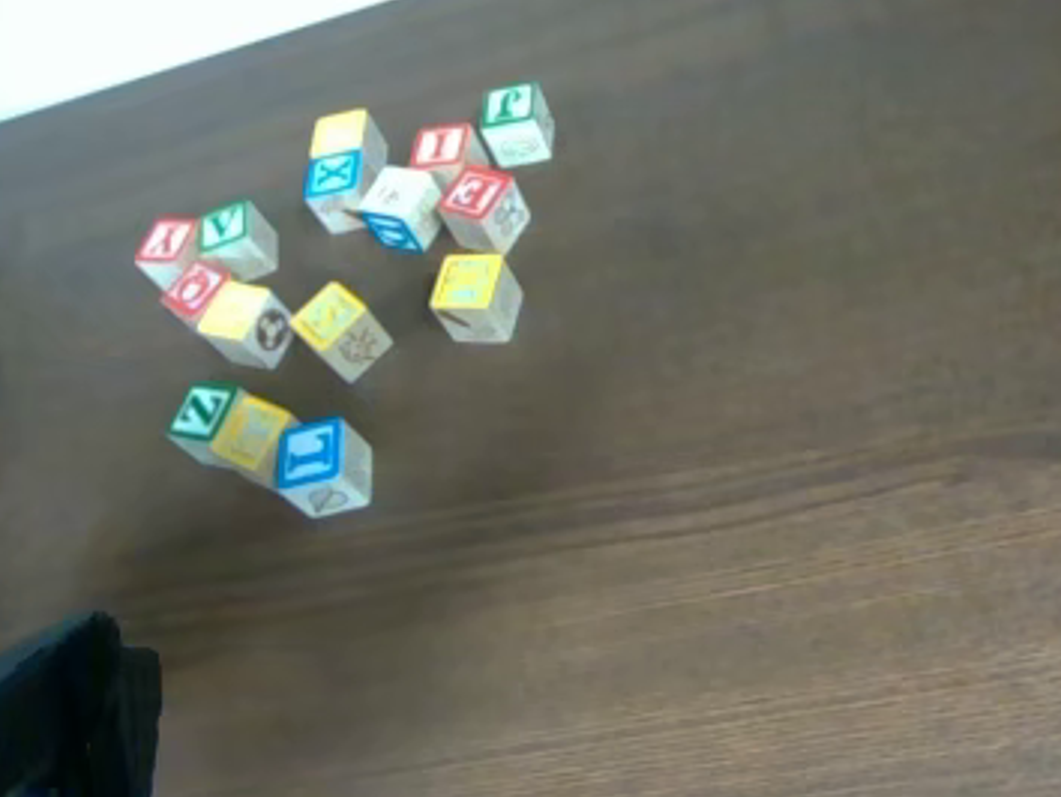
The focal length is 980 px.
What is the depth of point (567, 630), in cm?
37.9
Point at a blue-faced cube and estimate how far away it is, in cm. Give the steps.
Pixel: (325, 468)
Opposite edges: (323, 420), (323, 516)
Size in pixels = 516 - 420 = 96 px
Actual size ≈ 4.2 cm
Distance from the camera = focal length × actual size / size in pixels = 980 × 4.2 / 96 = 42.9 cm
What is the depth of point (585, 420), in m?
0.43
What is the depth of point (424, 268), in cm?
50.9
